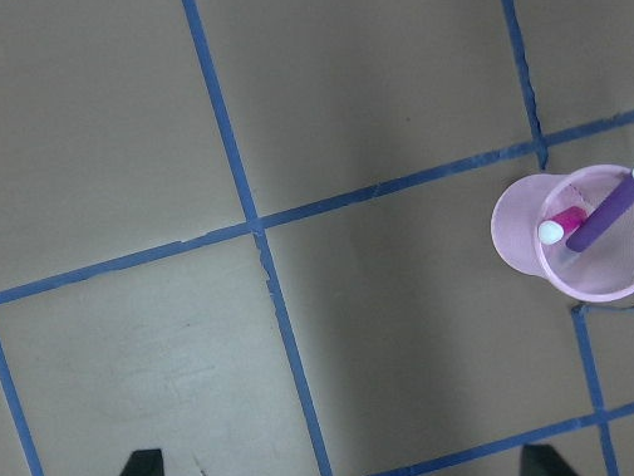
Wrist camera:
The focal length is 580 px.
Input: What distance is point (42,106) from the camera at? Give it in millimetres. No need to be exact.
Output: 464
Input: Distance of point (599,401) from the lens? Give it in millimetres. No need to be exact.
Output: 506
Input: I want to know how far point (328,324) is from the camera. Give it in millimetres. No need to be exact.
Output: 491
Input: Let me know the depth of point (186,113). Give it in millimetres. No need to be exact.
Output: 470
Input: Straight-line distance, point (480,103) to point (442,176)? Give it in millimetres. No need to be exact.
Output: 66
